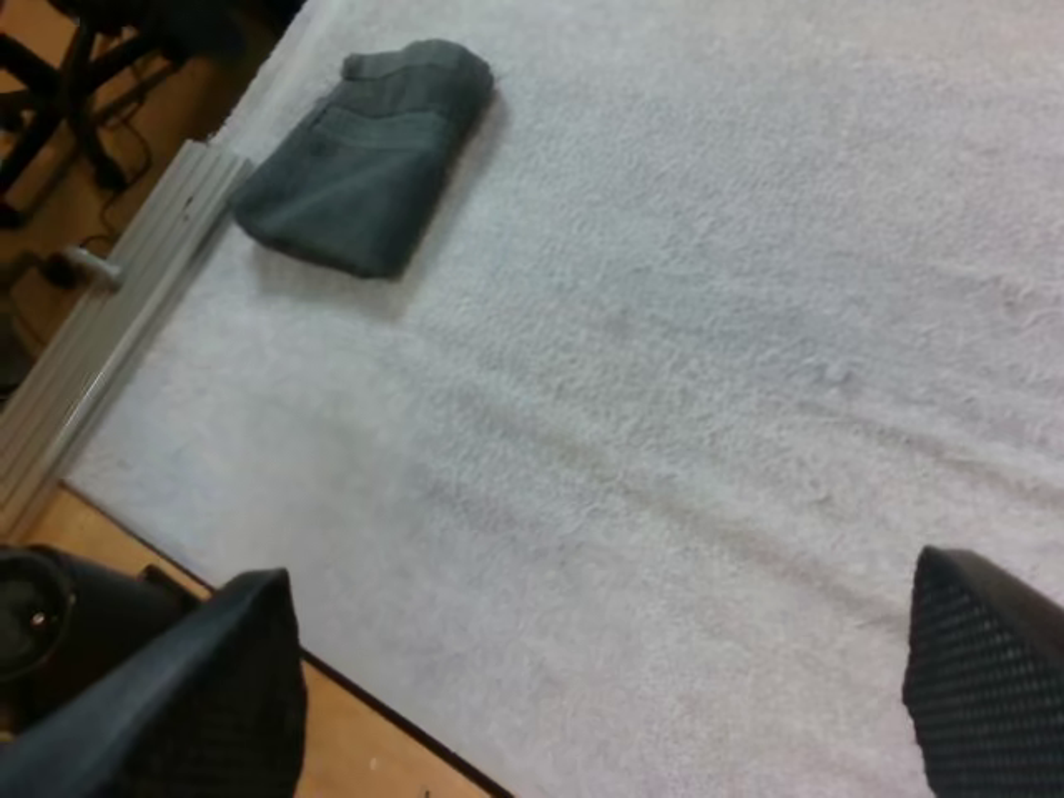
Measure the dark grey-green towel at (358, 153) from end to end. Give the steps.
Physical size: about 16.1 cm
Endpoints: (305, 260), (415, 43)
Size in the image = sqrt((415 - 305)^2 + (260 - 43)^2) = 243 px
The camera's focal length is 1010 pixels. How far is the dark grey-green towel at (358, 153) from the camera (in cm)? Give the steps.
Depth = focal length * physical size / size in the image = 1010 * 16.1 / 243 = 66.9 cm
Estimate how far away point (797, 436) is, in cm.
45.9
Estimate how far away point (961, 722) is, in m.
0.10
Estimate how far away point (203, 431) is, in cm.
64.5
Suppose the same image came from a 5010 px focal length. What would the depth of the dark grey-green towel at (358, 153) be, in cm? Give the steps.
Depth = focal length * physical size / size in the image = 5010 * 16.1 / 243 = 331.9 cm
